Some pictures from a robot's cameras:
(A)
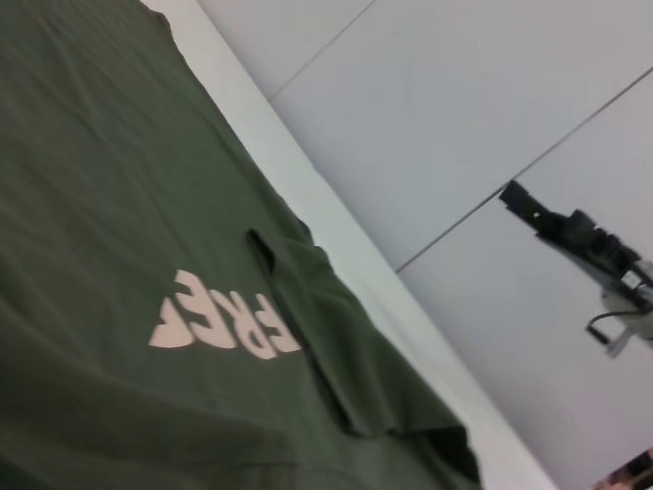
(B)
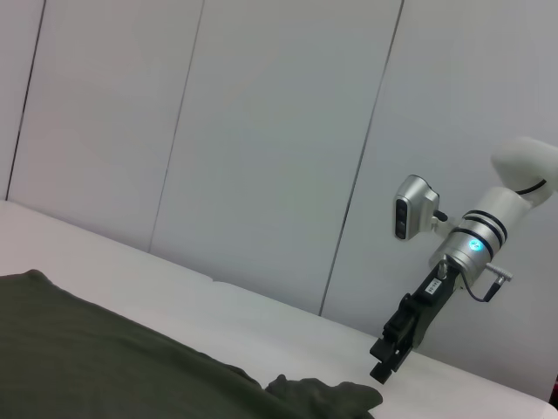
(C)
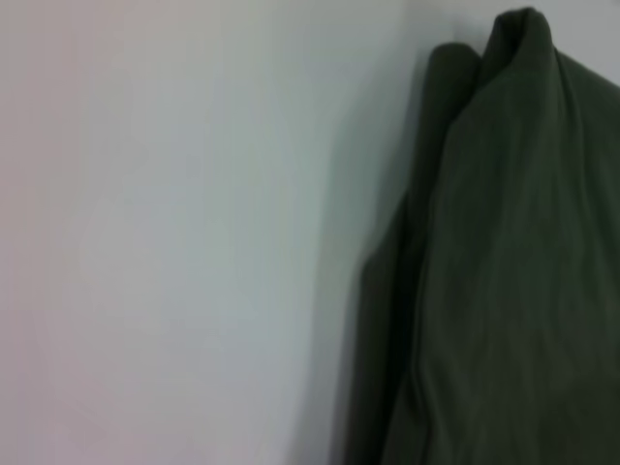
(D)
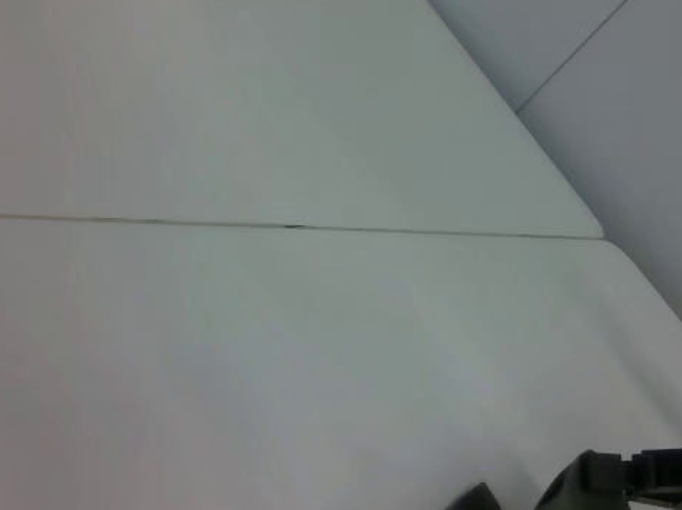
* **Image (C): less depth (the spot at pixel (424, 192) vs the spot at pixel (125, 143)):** The spot at pixel (125, 143)
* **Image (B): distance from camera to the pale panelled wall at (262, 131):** 98.8 cm
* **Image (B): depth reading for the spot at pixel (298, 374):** 64.6 cm
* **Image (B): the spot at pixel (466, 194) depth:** 86.7 cm
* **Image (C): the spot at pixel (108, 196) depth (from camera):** 18.5 cm
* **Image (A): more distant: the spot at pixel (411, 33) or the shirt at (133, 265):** The spot at pixel (411, 33)
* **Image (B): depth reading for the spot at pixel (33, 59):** 115.6 cm
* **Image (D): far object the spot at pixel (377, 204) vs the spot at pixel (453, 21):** The spot at pixel (453, 21)
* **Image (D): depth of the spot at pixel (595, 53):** 92.3 cm
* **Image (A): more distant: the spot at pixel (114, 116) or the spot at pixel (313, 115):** The spot at pixel (313, 115)
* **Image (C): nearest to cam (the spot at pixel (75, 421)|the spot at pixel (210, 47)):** The spot at pixel (75, 421)
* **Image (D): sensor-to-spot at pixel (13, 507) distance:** 31.2 cm
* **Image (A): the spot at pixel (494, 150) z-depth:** 91.3 cm
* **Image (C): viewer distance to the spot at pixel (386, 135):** 24.3 cm
